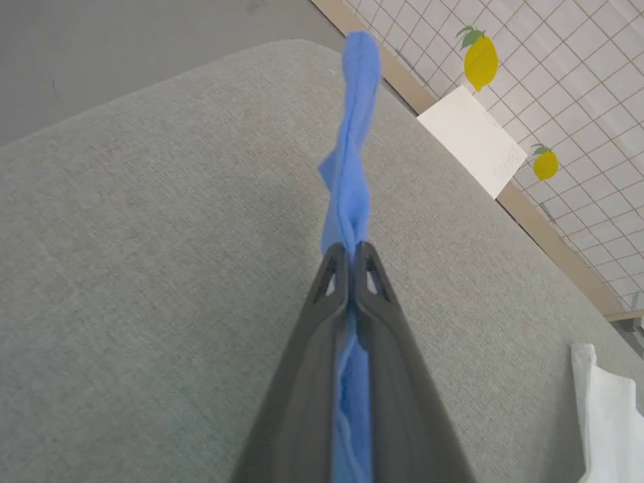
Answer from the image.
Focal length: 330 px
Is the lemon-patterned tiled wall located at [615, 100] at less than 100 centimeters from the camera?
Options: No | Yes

Yes

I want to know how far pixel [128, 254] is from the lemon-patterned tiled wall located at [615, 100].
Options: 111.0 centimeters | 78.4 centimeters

78.4 centimeters

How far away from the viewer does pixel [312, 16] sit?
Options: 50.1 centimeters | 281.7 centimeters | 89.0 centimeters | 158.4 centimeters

89.0 centimeters

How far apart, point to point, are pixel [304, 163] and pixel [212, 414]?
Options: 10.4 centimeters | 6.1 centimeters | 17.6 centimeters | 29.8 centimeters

17.6 centimeters

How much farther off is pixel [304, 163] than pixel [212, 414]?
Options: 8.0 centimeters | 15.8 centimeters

8.0 centimeters

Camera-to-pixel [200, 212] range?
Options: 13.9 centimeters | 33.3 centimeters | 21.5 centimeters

21.5 centimeters

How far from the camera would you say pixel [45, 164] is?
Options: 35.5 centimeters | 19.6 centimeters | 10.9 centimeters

19.6 centimeters

